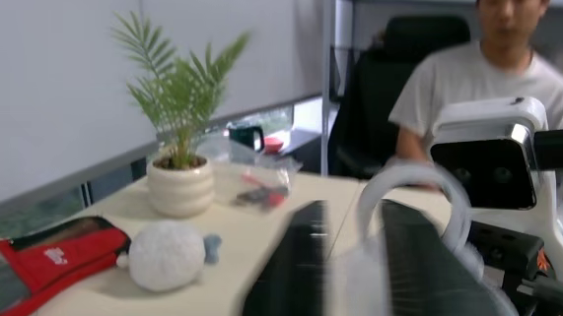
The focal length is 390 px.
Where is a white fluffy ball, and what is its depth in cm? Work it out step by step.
Pixel: (168, 252)
Opposite edges: (128, 255), (204, 255)
Apparent size = 204 - 128 = 76 px
True size: about 7.4 cm
Depth = focal length * true size / apparent size = 390 * 7.4 / 76 = 38.0 cm
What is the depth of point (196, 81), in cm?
52.0
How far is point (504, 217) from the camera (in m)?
0.180
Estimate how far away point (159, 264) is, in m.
0.389
